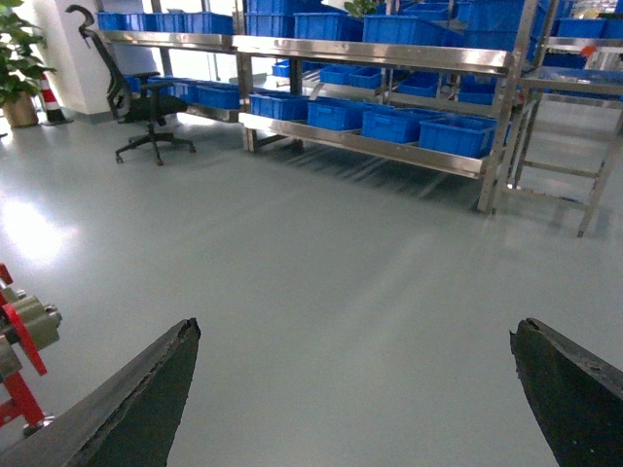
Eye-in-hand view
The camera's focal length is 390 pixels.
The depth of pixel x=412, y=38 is 211.5 cm.
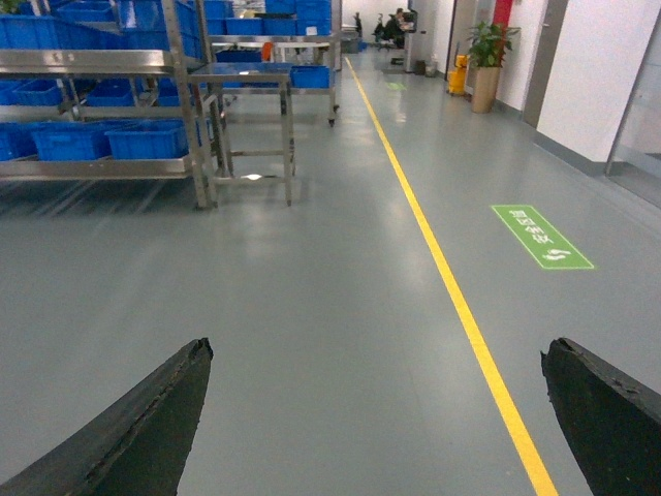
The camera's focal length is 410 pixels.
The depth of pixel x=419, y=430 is 123.4 cm.
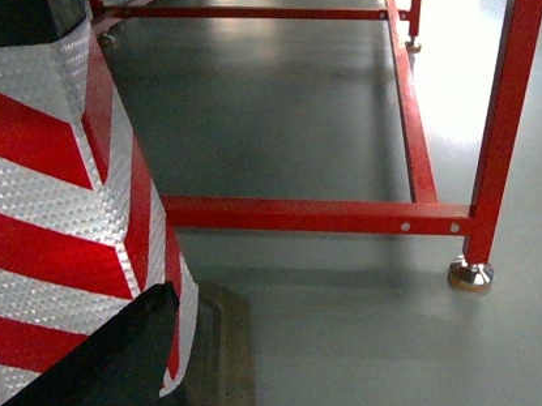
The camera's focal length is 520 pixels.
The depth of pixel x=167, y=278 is 67.7 cm.
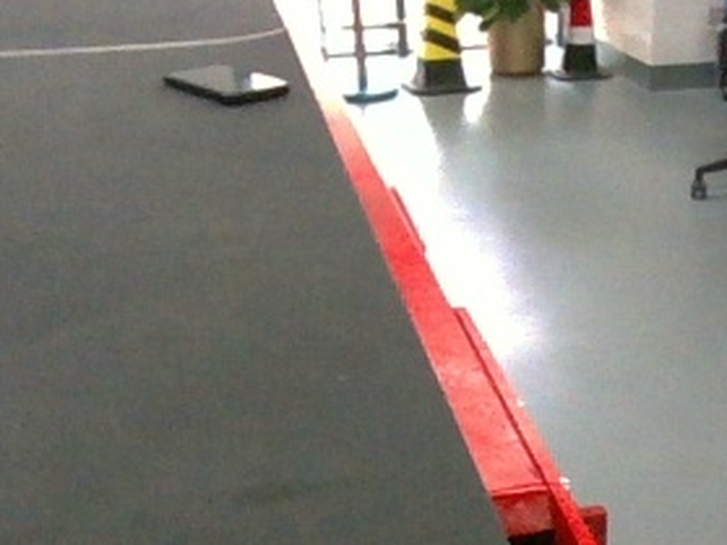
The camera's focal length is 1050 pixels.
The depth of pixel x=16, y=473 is 55.2 cm.
